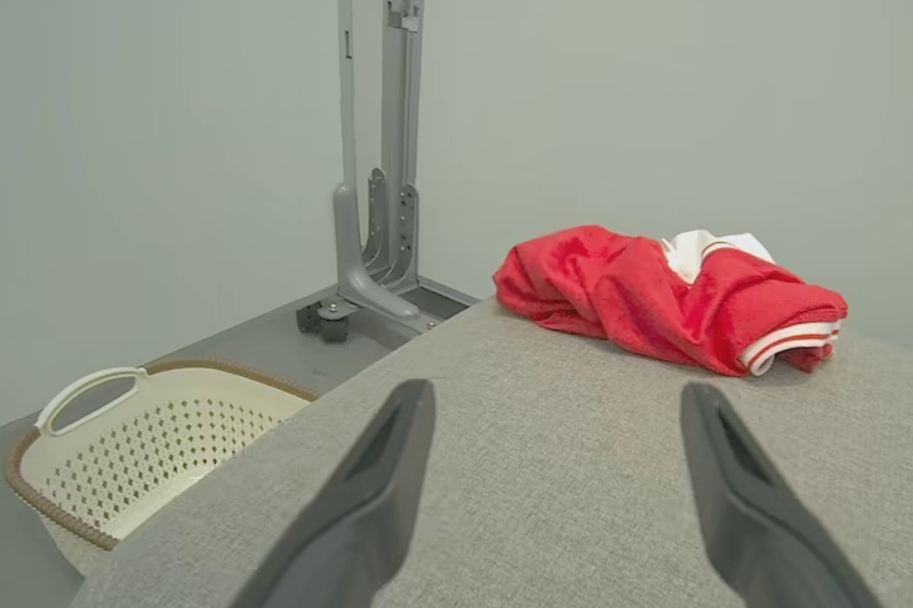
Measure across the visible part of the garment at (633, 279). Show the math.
Physical size: about 22.6 cm
Opposite edges: (510, 250), (841, 330)
Size in the image = sqrt((841 - 510)^2 + (330 - 250)^2) = 341 px
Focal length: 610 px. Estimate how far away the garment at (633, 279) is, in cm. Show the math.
Depth = focal length * physical size / size in the image = 610 * 22.6 / 341 = 40.4 cm
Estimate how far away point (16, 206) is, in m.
0.573
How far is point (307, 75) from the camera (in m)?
0.803
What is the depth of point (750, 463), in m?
0.085
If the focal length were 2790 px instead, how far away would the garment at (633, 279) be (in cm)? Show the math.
Depth = focal length * physical size / size in the image = 2790 * 22.6 / 341 = 184.9 cm
